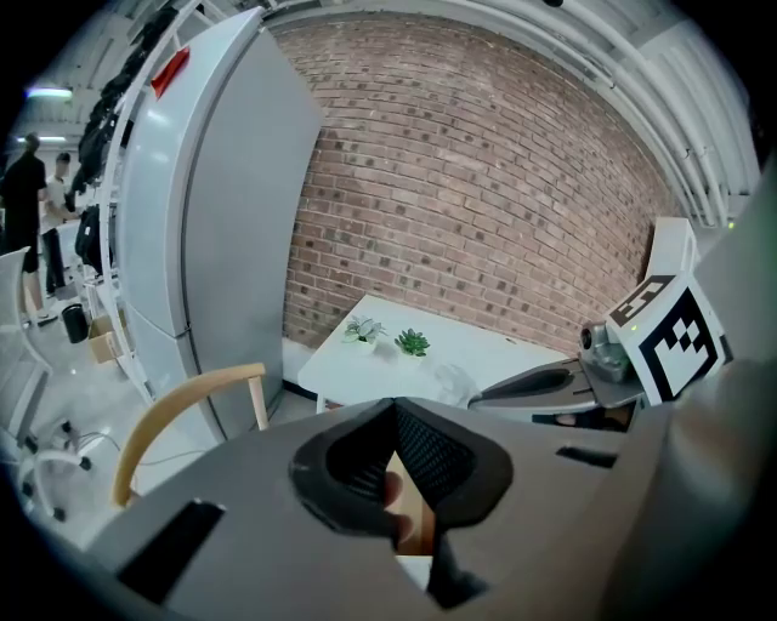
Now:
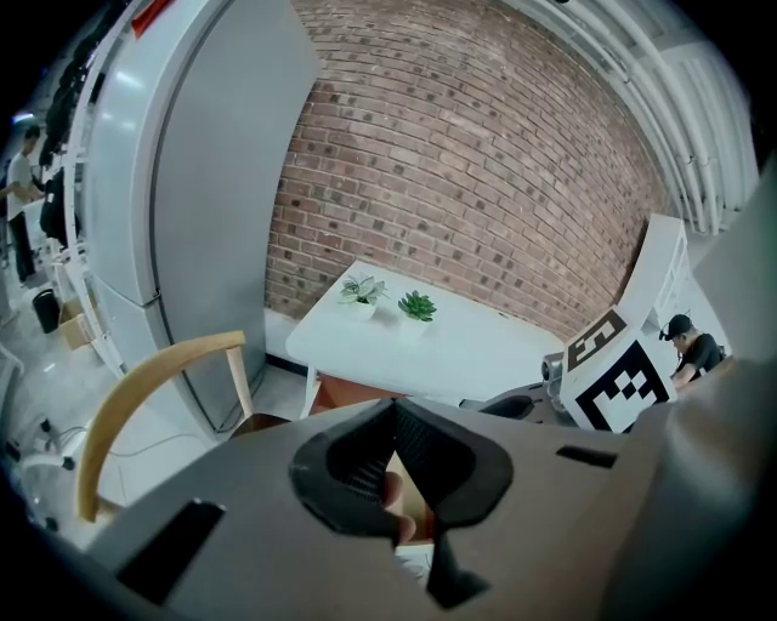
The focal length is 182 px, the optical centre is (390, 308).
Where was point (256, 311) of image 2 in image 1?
[275, 340]
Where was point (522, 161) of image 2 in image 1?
[518, 188]
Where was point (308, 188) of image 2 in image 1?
[321, 230]
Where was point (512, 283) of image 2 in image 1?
[519, 308]
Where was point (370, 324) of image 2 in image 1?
[372, 358]
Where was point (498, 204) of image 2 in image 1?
[497, 233]
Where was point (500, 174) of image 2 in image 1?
[497, 203]
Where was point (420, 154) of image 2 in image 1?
[419, 194]
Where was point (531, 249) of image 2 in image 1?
[534, 273]
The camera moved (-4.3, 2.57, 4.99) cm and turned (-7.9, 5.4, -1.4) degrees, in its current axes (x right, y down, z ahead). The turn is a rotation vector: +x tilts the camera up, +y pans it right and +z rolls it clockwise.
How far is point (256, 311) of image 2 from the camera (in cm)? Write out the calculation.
Match in image 1: (275, 340)
Lens distortion: too large to triangulate
Estimated depth ≈ 75.2 cm
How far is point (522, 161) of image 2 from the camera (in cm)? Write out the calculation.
Match in image 1: (518, 188)
Lens distortion: too large to triangulate
Estimated depth ≈ 57.3 cm
